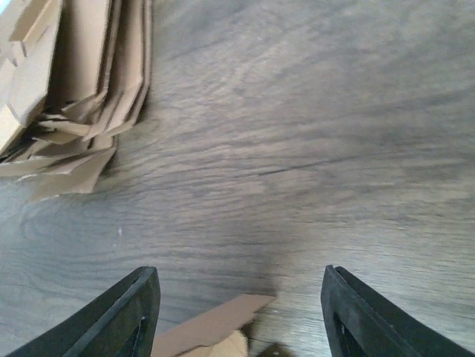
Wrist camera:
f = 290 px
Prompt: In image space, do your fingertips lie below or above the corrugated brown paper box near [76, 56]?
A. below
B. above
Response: A

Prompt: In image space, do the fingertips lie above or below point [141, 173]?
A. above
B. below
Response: B

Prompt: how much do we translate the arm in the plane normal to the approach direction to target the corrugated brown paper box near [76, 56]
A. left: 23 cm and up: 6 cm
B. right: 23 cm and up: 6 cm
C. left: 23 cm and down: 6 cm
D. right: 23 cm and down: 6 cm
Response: A

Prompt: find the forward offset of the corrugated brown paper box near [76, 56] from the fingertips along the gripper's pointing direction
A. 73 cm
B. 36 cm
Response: B

